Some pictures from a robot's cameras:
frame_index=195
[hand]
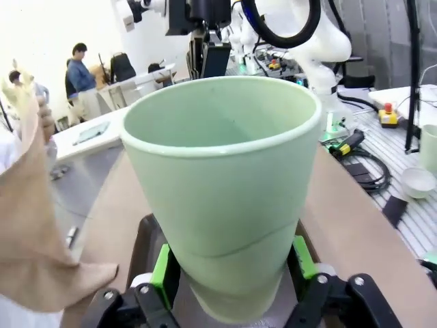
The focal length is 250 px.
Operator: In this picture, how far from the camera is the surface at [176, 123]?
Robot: approx. 12.0 centimetres
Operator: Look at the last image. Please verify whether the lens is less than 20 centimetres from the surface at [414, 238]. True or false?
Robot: false
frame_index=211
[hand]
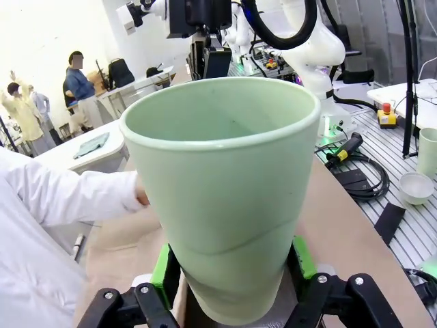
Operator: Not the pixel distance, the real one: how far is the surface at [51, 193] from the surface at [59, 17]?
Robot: approx. 562.1 centimetres
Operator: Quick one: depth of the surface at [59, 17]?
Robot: approx. 383.4 centimetres
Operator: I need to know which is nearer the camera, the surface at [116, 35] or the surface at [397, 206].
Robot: the surface at [397, 206]
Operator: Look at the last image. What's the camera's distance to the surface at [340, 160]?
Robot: approx. 75.5 centimetres
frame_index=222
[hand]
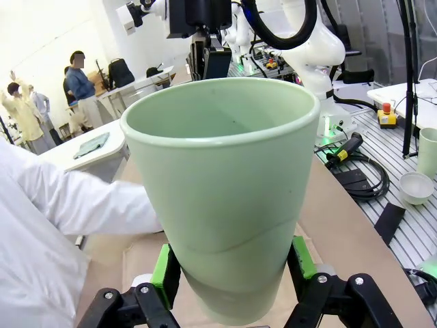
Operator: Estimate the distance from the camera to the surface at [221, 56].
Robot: approx. 30.3 centimetres
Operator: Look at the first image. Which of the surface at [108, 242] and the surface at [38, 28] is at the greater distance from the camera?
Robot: the surface at [38, 28]
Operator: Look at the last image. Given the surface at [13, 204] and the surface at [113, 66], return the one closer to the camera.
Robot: the surface at [13, 204]
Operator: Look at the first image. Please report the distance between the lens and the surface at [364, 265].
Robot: approx. 30.3 centimetres
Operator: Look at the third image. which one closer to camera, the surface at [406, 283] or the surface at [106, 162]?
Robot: the surface at [406, 283]
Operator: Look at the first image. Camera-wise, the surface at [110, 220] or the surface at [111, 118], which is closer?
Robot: the surface at [110, 220]
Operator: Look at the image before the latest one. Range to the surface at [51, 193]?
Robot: approx. 45.3 centimetres
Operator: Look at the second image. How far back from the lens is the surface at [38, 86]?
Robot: approx. 443.4 centimetres
